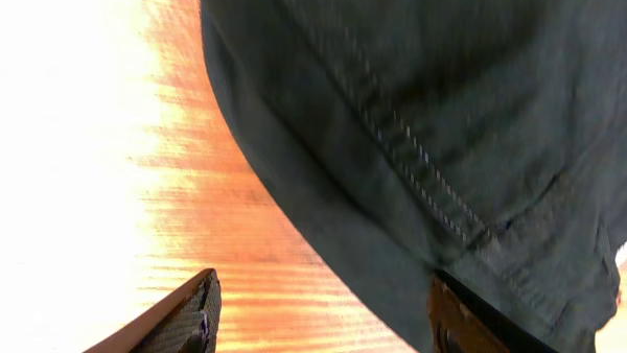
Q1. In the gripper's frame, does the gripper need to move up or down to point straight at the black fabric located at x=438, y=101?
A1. up

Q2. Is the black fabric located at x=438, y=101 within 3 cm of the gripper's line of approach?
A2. no

